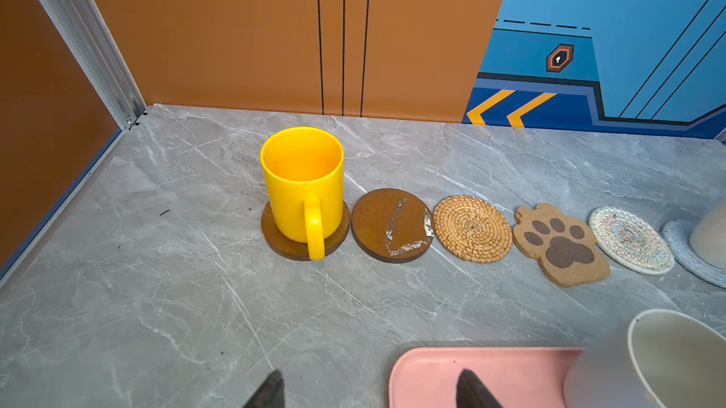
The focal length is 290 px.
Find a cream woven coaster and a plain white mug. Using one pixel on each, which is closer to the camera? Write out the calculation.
Cream woven coaster: at (471, 225), depth: about 38.6 cm
Plain white mug: at (685, 368), depth: about 22.2 cm
Compare the depths: 22.2 < 38.6
Closer to the camera: plain white mug
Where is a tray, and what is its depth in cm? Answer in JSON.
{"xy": [522, 373], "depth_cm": 28.0}
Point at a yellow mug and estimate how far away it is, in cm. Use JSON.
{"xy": [303, 153], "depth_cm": 32.1}
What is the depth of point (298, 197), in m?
0.271
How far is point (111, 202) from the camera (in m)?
0.365
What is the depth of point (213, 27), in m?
0.444
